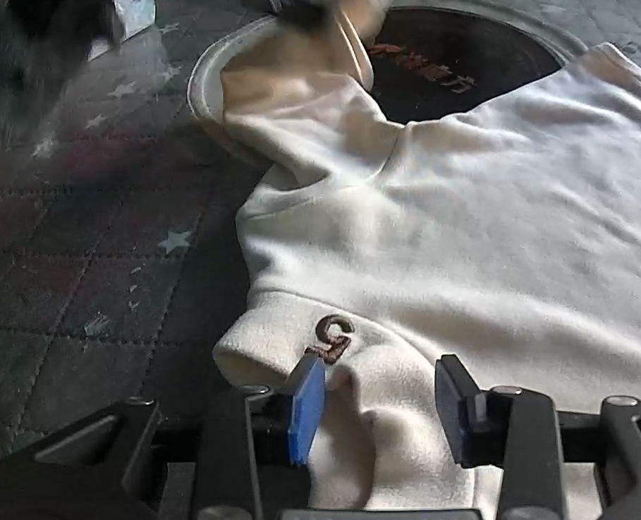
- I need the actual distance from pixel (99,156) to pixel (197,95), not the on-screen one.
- ~8.8 cm.
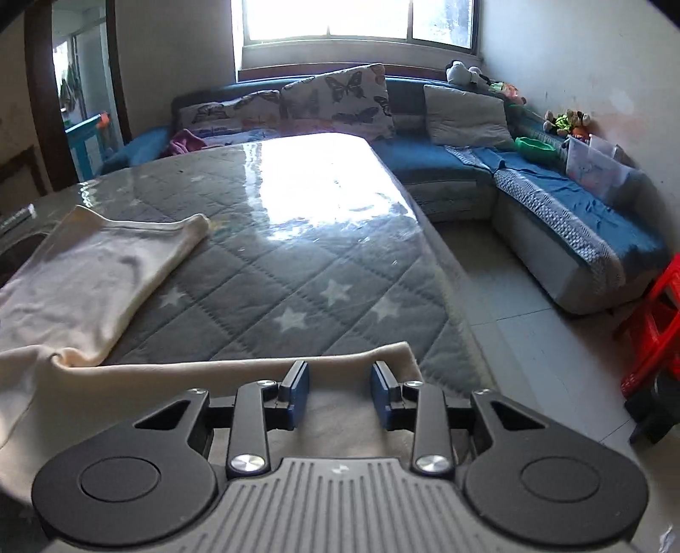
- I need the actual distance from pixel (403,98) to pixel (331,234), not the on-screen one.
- ~187.7 cm.
